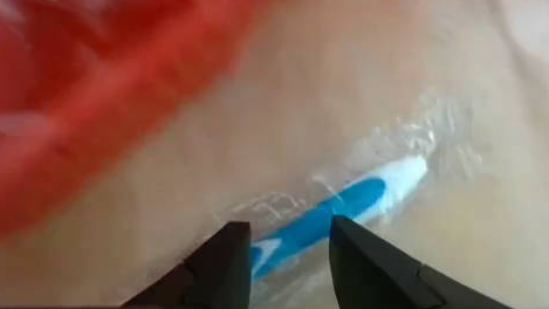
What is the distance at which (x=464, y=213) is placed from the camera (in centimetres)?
11.0

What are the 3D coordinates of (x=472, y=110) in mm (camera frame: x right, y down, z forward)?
(59, -13, 117)

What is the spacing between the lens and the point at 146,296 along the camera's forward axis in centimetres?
6.1

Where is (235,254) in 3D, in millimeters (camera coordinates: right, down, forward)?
(-8, 21, 79)

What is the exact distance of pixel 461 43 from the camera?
0.397 ft

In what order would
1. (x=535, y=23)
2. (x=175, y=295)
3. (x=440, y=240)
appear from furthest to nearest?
1. (x=535, y=23)
2. (x=440, y=240)
3. (x=175, y=295)

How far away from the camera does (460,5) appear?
12.4cm

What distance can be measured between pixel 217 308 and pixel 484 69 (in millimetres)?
108

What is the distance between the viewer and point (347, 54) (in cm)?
11.4

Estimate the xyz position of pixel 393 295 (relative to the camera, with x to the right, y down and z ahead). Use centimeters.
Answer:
(2.1, 2.5, 6.7)

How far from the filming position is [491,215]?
0.366 ft

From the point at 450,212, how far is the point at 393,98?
0.117 feet

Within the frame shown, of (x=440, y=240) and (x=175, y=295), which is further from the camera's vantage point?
(x=440, y=240)

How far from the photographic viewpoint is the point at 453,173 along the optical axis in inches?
4.37

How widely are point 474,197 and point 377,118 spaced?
36 mm

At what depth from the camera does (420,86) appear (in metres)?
0.114

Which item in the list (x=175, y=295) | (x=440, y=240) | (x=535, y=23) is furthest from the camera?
(x=535, y=23)

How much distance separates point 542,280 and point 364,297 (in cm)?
6.5

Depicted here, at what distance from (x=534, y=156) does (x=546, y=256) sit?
0.030 m

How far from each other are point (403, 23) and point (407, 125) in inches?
1.27

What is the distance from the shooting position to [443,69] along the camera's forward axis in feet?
0.385

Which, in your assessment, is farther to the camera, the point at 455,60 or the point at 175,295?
the point at 455,60

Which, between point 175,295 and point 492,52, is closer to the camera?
point 175,295
